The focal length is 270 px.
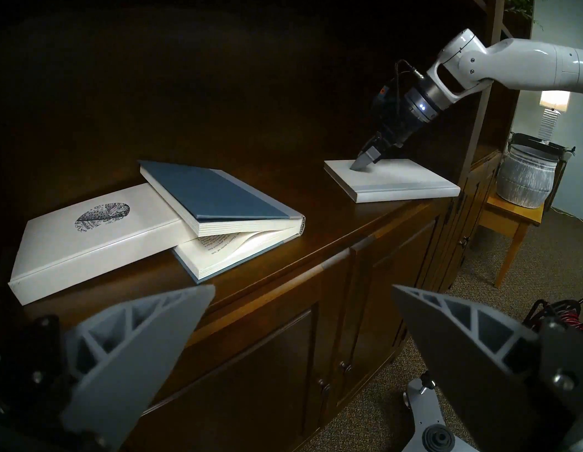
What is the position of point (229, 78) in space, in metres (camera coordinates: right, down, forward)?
(-0.113, -0.266, 0.462)

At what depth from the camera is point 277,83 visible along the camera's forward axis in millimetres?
530

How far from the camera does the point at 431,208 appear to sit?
54.7cm

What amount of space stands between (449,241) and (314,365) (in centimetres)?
59.5

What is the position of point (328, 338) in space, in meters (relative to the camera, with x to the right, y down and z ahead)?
(0.064, 0.196, 0.458)

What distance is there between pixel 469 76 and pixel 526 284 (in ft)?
5.145

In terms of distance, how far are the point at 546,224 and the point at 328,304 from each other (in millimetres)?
2690

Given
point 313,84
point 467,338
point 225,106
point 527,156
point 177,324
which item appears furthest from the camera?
point 527,156

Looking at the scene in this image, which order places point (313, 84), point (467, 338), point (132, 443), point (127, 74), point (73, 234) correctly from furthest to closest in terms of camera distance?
1. point (313, 84)
2. point (127, 74)
3. point (73, 234)
4. point (132, 443)
5. point (467, 338)

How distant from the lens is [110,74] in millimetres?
342

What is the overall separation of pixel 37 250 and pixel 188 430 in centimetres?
28.4

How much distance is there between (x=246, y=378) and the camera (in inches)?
13.28

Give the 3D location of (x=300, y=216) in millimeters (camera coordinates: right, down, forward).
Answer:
(12, -12, 371)

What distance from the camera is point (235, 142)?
1.727 ft

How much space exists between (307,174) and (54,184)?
46.8cm

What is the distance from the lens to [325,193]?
0.516 meters

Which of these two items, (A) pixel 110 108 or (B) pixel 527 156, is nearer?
(A) pixel 110 108

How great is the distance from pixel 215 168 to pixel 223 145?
0.048 m

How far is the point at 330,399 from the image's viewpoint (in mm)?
632

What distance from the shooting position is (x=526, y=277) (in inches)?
55.80

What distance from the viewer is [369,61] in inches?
26.40

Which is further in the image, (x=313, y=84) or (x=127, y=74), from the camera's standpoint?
(x=313, y=84)
